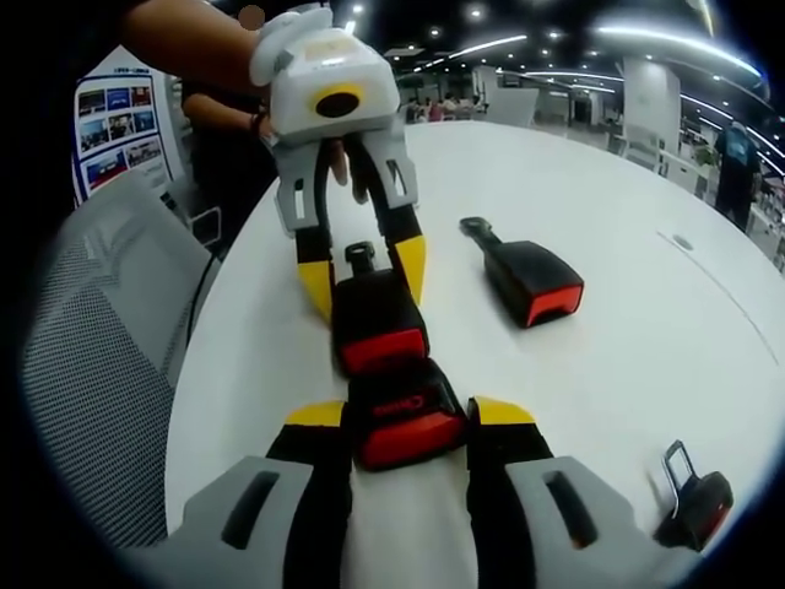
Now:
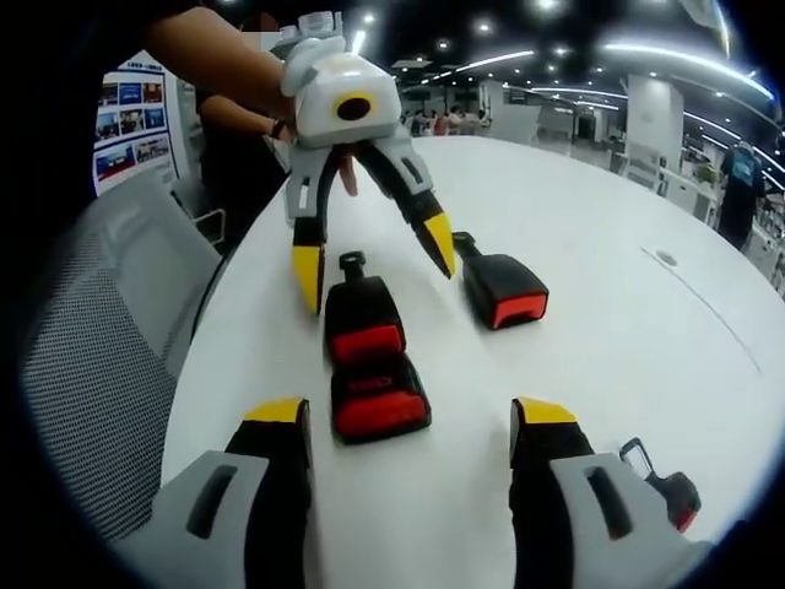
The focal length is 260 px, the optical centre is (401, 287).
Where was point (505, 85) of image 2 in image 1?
[499, 70]
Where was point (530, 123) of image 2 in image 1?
[526, 107]
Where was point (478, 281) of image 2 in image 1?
[507, 273]
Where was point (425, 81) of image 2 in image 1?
[417, 69]
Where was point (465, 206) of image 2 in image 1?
[474, 190]
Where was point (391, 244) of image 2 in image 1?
hidden
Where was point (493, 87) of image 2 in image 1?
[487, 73]
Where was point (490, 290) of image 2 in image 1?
[522, 283]
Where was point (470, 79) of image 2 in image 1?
[463, 65]
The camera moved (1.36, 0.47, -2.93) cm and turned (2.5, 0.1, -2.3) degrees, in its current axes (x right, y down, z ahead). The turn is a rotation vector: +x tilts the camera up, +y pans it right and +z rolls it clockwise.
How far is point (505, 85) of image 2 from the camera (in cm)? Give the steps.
Match in image 1: (499, 70)
Lens distortion: too large to triangulate
Depth by eye ≈ 430.7 cm
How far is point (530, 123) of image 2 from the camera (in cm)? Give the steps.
Match in image 1: (526, 107)
Lens distortion: too large to triangulate
Depth by eye ≈ 120.1 cm
